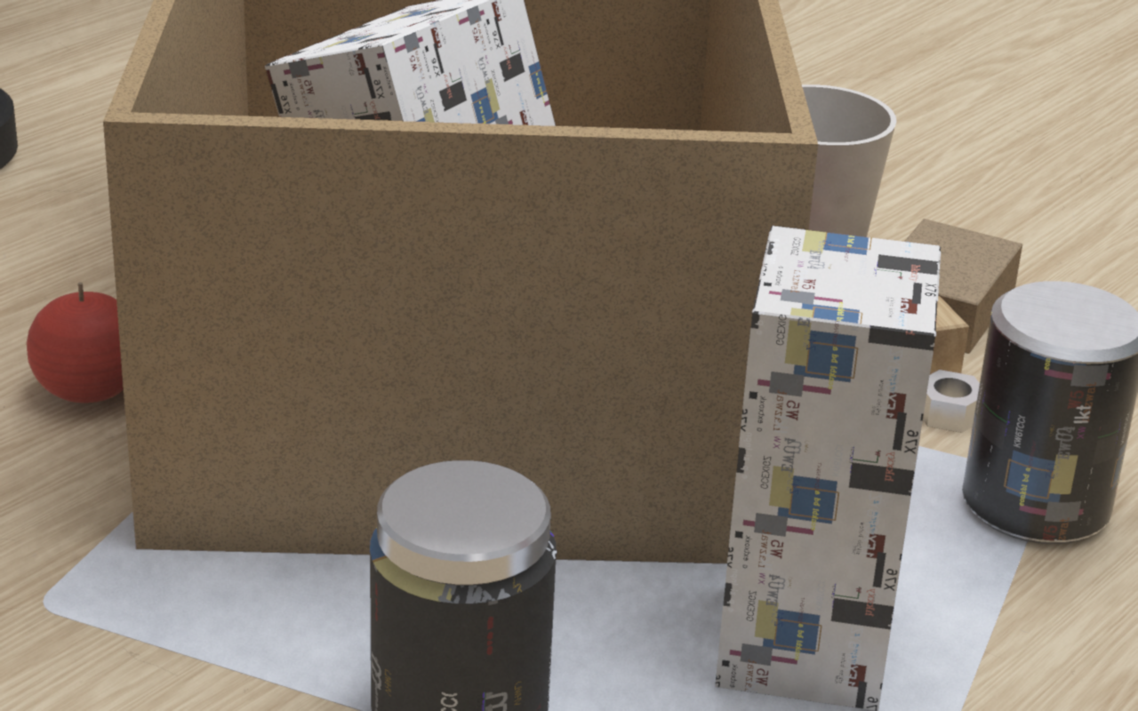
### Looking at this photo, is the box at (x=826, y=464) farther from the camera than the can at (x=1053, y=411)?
No

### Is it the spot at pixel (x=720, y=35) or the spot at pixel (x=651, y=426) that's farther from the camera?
spot at pixel (x=720, y=35)

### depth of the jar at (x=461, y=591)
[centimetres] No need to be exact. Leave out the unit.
83

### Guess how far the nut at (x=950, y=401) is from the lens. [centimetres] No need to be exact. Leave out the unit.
111

